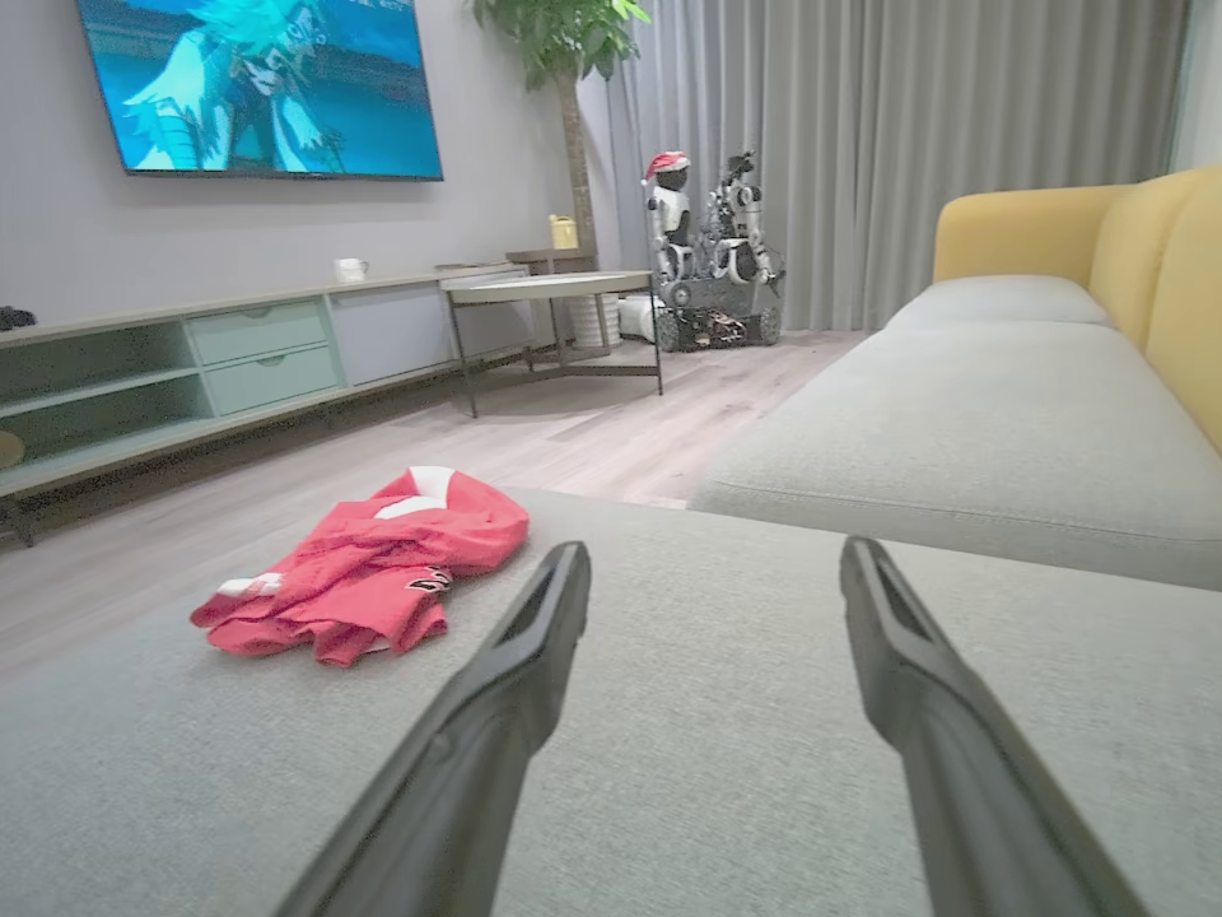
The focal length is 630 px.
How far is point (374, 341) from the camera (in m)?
2.280
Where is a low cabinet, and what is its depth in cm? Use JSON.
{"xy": [144, 371], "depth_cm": 177.3}
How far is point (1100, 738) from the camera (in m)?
0.251
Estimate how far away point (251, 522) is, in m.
1.548
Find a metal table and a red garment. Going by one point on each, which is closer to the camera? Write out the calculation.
Metal table: at (551, 292), depth ~ 218.7 cm
Red garment: at (368, 573), depth ~ 39.8 cm
Compare the depths: 39.8 < 218.7
Closer to the camera: red garment
